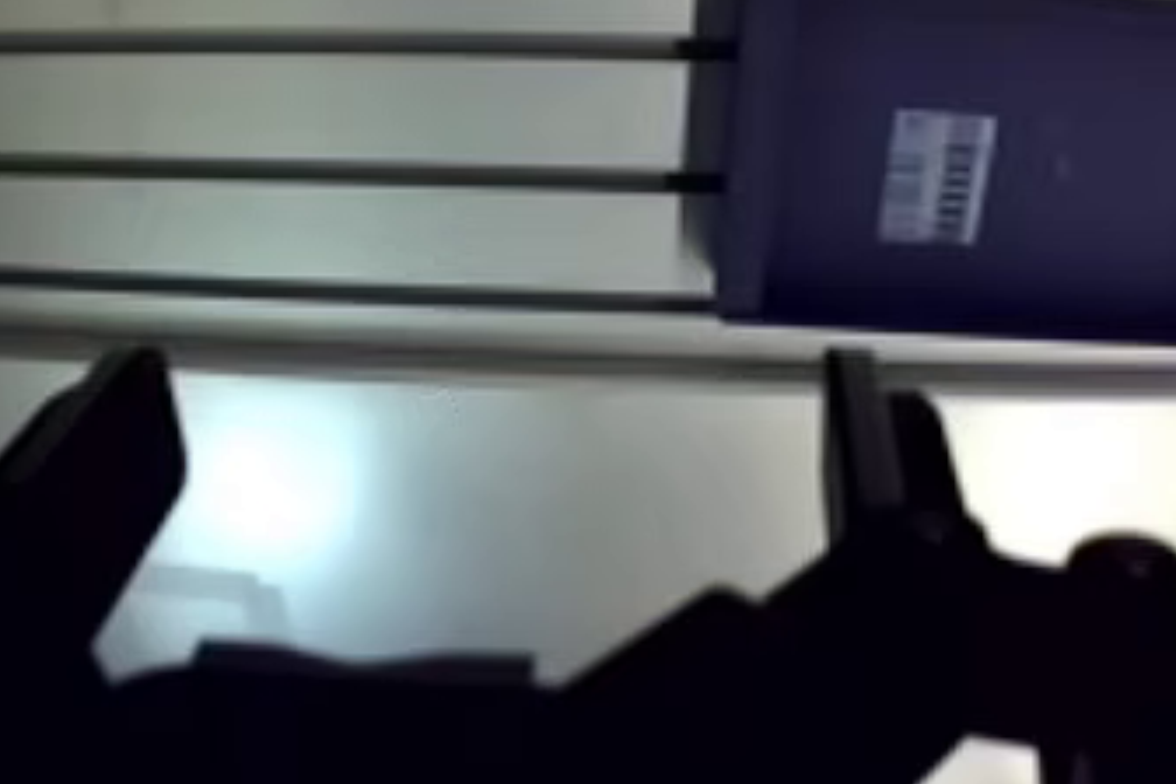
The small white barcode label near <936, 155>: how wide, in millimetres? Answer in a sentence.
Width-wise, the small white barcode label near <936, 155> comes in at 36 millimetres.
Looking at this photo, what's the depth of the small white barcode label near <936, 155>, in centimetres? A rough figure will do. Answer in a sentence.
From the viewpoint of this photo, the small white barcode label near <936, 155> is 47 centimetres away.
